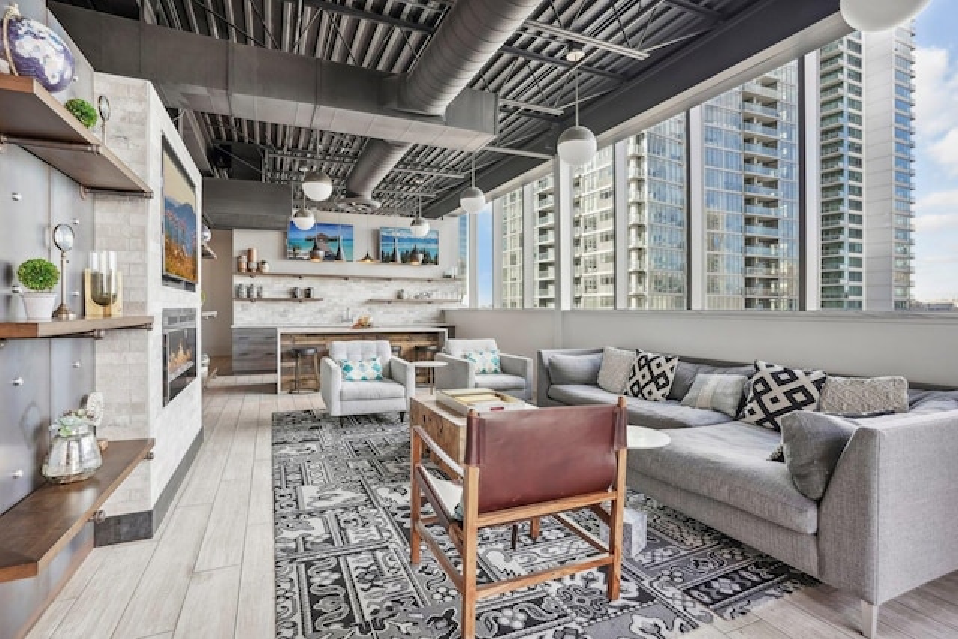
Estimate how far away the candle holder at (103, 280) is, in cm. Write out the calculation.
Edge pixels: (102, 250), (103, 318)
Actual size ≈ 30.3 cm
Size in pixels = √((103 - 102)² + (318 - 250)²) = 68 px
Focal length ≈ 480 px
Distance from the camera = focal length × actual size / size in pixels = 480 × 30.3 / 68 = 213.9 cm
